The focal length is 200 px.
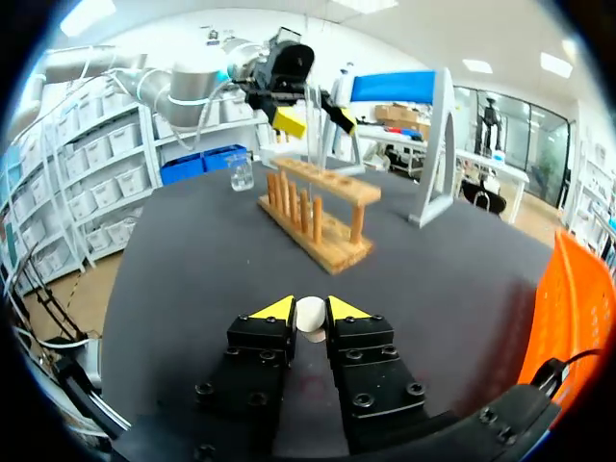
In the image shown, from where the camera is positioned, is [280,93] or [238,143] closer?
[280,93]

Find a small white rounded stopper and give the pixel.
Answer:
(310, 319)

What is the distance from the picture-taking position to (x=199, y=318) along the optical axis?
16.8cm

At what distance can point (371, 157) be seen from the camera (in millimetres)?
3237

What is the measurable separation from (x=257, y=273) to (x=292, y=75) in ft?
0.917

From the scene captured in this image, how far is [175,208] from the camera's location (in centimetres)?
41.2

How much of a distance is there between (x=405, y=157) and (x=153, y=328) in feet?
11.721

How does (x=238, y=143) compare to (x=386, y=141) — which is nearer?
(x=386, y=141)

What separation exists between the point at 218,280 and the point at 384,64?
4222 mm

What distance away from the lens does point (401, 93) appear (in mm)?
289

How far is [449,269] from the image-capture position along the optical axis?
0.688 ft

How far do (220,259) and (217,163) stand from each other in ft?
5.409

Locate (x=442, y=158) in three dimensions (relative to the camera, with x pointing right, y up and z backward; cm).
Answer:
(116.3, 59.5, -147.6)

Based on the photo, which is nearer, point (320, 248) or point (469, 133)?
point (320, 248)

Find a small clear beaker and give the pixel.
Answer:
(240,172)

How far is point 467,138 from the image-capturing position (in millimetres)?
3968

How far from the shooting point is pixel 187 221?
35.1cm

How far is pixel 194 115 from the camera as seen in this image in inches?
12.18

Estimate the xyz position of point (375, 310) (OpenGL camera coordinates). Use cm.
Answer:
(6.1, -8.2, -17.6)
